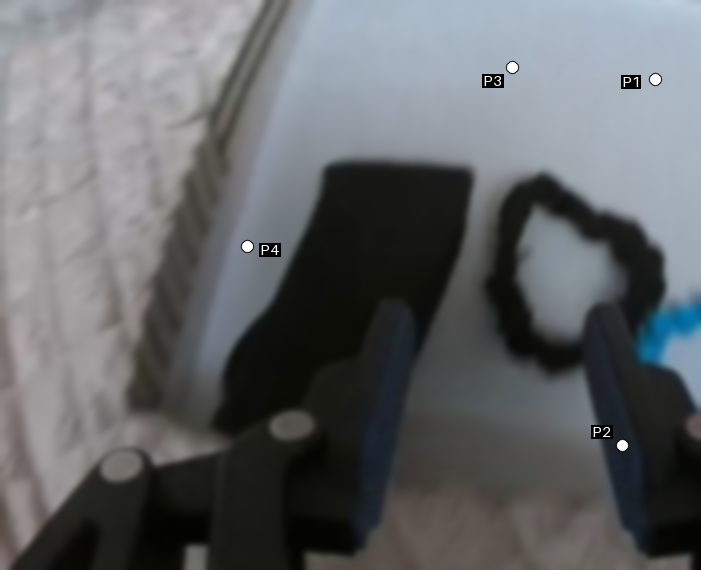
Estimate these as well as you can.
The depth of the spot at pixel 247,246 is 0.211 m.
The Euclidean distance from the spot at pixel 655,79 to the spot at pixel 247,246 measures 0.178 m.
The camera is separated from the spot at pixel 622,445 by 0.080 m.
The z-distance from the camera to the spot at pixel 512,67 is 0.219 m.
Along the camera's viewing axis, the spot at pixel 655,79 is 0.206 m out.
